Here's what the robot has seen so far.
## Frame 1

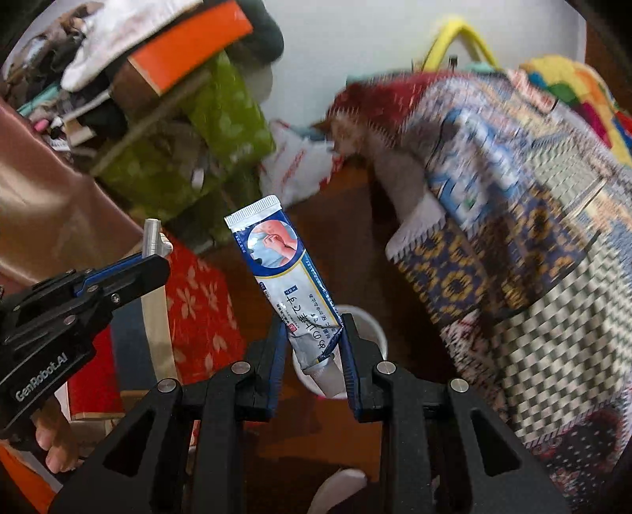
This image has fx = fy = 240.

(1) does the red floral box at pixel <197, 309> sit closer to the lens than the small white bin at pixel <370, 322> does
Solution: no
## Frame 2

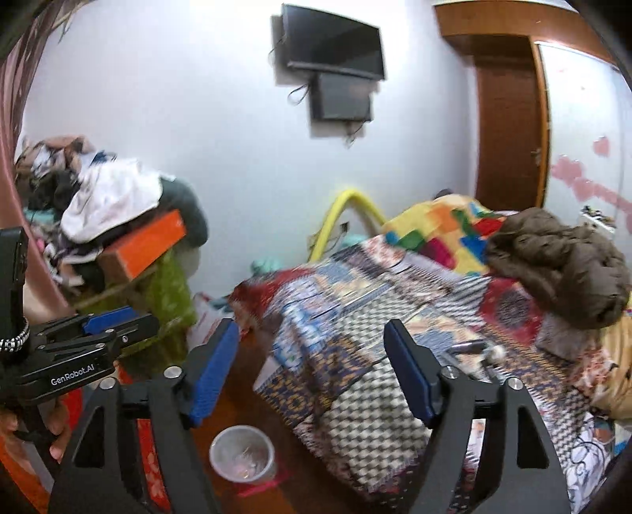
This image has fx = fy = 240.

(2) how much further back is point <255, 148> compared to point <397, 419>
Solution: 769 mm
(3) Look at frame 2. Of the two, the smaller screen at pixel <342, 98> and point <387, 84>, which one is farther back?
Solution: point <387, 84>
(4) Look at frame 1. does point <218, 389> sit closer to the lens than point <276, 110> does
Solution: yes
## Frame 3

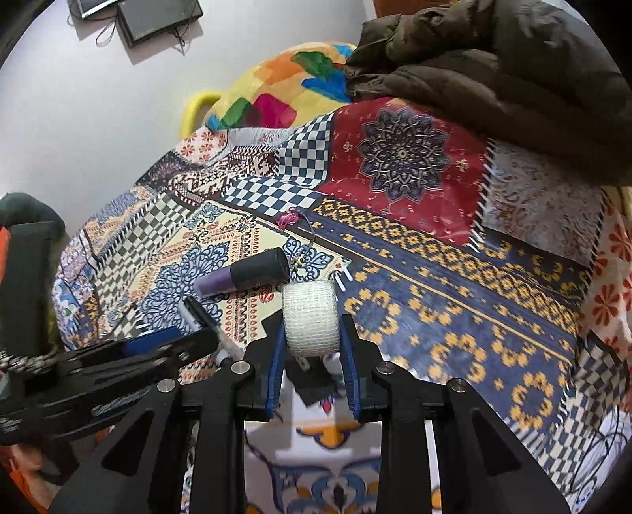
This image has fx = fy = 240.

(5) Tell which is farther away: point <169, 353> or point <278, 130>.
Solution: point <278, 130>
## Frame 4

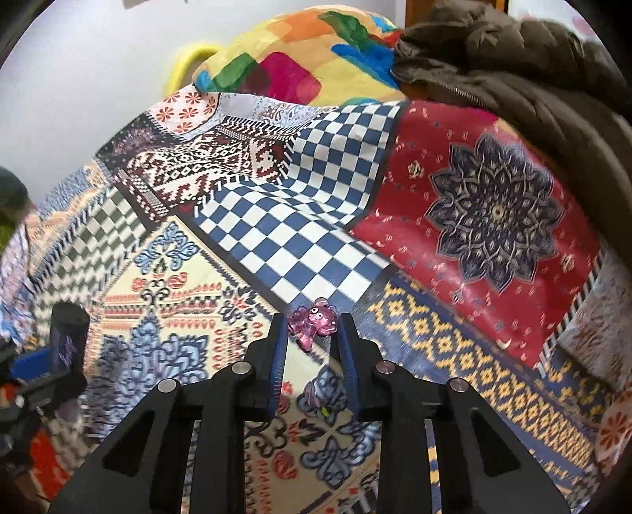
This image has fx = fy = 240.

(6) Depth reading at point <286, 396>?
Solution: 112 mm
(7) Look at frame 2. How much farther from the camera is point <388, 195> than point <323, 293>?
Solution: 1110 mm
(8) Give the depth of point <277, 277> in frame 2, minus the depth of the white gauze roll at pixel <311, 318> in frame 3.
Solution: 579 mm
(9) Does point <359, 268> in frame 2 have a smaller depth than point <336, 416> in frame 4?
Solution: no
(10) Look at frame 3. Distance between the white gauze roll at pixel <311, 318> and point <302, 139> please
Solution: 315 mm
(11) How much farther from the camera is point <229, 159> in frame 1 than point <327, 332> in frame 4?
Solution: 393 mm
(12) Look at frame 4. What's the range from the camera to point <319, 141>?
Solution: 218 mm
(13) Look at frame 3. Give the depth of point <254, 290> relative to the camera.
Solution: 205 mm
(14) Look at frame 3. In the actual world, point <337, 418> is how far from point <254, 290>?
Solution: 124 mm
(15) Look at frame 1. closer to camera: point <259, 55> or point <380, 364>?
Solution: point <380, 364>
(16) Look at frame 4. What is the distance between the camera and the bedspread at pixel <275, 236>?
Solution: 161 mm
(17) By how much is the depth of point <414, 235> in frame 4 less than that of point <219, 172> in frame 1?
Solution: 360 mm
